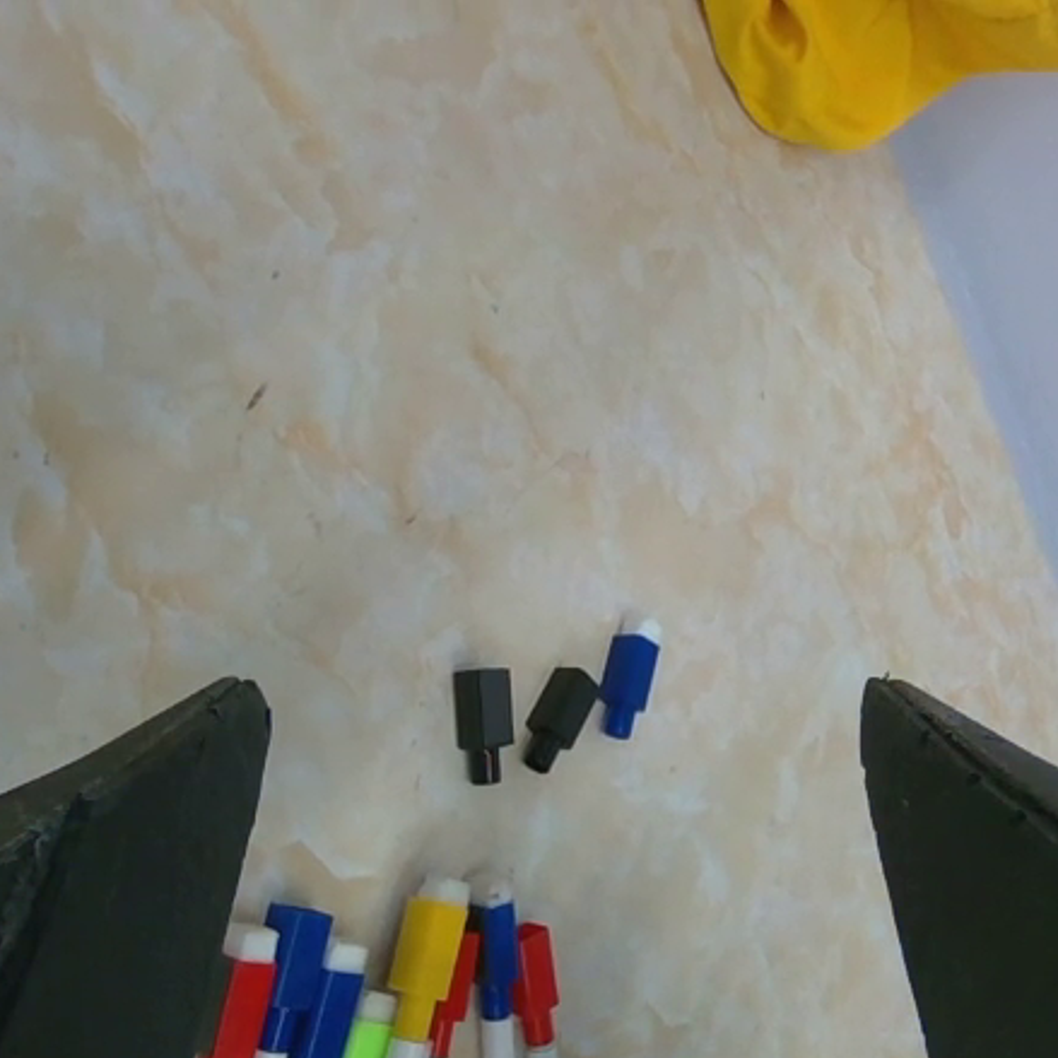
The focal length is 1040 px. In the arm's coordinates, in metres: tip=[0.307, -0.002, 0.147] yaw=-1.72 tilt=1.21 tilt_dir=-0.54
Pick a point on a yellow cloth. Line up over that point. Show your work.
Yellow cloth: at (897, 54)
Going straight down, the gripper lands at: (155, 727)
Offset right in the image ≈ 0.265 m
Offset up in the image ≈ 0.282 m
Image right, in the arm's axes = (cos(yaw), sin(yaw)) = (cos(-1.72), sin(-1.72)) = (-0.149, -0.989)
Image up, in the arm's axes = (-sin(yaw), cos(yaw)) = (0.989, -0.149)
Move = offset right · image right + offset up · image up = 0.265 · (-0.149, -0.989) + 0.282 · (0.989, -0.149) = (0.239, -0.304) m
Goal = tip + move = (0.307, -0.002) + (0.239, -0.304) = (0.546, -0.306) m
Length of the move = √(0.239² + (-0.304)²) = 0.387 m
Lined up before the move (within 0.02 m)? 0.387 ≥ 0.02, so no
